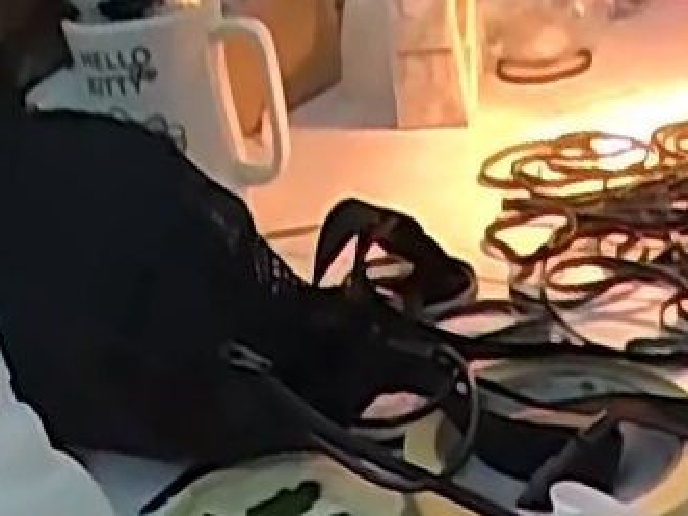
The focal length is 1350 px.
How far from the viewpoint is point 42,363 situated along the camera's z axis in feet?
1.629

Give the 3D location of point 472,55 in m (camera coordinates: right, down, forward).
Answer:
(0.075, -0.117, 0.791)

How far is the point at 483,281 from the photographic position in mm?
600

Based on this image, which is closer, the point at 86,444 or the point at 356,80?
the point at 86,444

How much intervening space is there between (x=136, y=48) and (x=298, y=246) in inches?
4.93

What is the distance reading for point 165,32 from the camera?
2.119 feet

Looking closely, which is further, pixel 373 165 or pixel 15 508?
pixel 373 165

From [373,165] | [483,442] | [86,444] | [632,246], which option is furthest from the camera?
[373,165]

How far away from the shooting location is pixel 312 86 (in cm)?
89.6

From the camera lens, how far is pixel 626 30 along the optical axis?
1.004m

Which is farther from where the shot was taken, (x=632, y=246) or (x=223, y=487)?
(x=632, y=246)

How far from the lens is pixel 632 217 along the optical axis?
61.2cm

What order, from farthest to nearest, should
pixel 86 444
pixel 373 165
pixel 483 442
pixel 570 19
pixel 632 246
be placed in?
pixel 570 19, pixel 373 165, pixel 632 246, pixel 86 444, pixel 483 442

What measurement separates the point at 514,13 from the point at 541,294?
369 mm

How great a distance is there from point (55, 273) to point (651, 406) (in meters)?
0.216

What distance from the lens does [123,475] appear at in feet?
1.616

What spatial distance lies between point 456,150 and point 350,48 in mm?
108

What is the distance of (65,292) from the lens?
1.606 feet

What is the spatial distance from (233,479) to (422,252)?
154 millimetres

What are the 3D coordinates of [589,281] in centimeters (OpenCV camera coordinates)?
(10.2, 1.0, 56.6)

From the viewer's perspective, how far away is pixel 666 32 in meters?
1.021

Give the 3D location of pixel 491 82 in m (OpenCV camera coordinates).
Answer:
(0.092, -0.110, 0.852)
